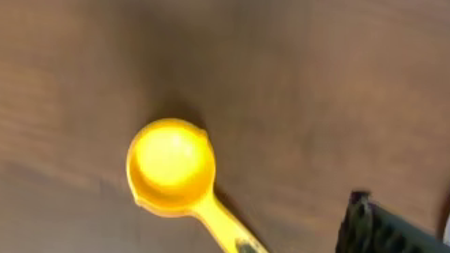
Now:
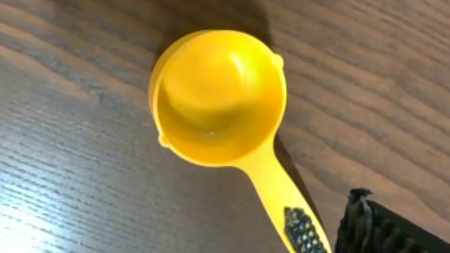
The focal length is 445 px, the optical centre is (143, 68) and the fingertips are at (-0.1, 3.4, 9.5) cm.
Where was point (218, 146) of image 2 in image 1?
[176, 201]
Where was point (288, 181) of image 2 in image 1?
[230, 221]
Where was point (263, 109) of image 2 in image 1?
[203, 170]
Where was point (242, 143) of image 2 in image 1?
[191, 196]
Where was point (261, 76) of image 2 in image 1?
[196, 147]
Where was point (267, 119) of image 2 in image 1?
[206, 176]
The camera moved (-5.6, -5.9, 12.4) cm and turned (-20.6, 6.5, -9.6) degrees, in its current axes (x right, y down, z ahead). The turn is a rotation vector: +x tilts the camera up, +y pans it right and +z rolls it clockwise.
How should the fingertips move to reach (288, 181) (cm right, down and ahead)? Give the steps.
In image 1: (230, 221)
Lens distortion: small
Corrected for the turn = (230, 221) rotated by (20.6, -6.5, 9.6) degrees = (163, 62)
Parallax in x = 163 − 288 = -125 px
Pixels from centre = 163 − 143 = 20 px
Depth = (focal length × move right − pixels from centre × move ahead) / parallax = (445 × (-5.6) − 20 × 12.4) / (-125) = (-2492 − 248) / (-125) = -2740 / (-125) = 21.9 cm
Right of the camera = (x − centre x) × depth / focal length = (288 − 143) × 21.9 / 445 = 7.1 cm
Down from the camera = (y − centre y) × depth / focal length = (181 − 68) × 21.9 / 445 = 5.6 cm
From the fingertips = (right, down, depth) − fingertips = (7.1, 5.6, 21.9) − (-0.1, 3.4, 9.5) = (7.2, 2.2, 12.4) cm
Between the fingers? no
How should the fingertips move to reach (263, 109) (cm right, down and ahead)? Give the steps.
In image 1: (203, 170)
Lens distortion: small
Corrected for the turn = (203, 170) rotated by (20.6, -6.5, 9.6) degrees = (147, 12)
Parallax in x = 147 − 263 = -116 px
Pixels from centre = 147 − 143 = 4 px
Depth = (focal length × move right − pixels from centre × move ahead) / parallax = (445 × (-5.6) − 4 × 12.4) / (-116) = (-2492 − 49.6) / (-116) = -2541.6 / (-116) = 21.9 cm
Right of the camera = (x − centre x) × depth / focal length = (263 − 143) × 21.9 / 445 = 5.9 cm
Down from the camera = (y − centre y) × depth / focal length = (109 − 68) × 21.9 / 445 = 2.0 cm
From the fingertips = (right, down, depth) − fingertips = (5.9, 2.0, 21.9) − (-0.1, 3.4, 9.5) = (6.0, -1.4, 12.4) cm
Between the fingers? no
